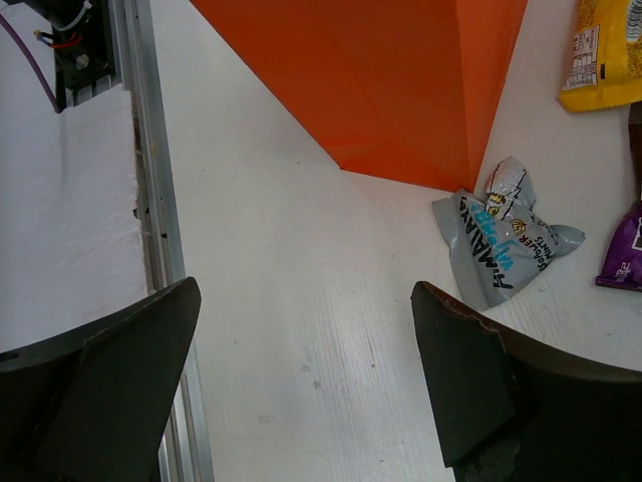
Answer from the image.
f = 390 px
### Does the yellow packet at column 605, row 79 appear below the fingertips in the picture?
No.

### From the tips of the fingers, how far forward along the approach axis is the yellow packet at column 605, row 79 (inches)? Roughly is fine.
That'd be 7 inches.

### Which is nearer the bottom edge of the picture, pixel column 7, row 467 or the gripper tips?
Pixel column 7, row 467 is nearer the bottom of the picture than the gripper tips.

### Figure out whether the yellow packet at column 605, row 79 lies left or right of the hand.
From what I can see, right.

